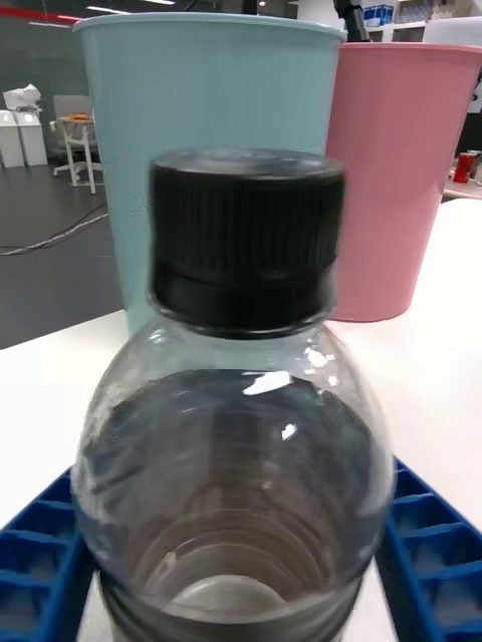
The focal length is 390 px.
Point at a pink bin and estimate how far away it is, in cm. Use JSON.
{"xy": [403, 171], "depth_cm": 30.4}
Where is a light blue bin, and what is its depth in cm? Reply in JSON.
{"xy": [202, 119], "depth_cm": 19.9}
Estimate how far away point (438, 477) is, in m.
0.224
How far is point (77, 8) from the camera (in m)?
5.557
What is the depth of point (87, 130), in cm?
402.9
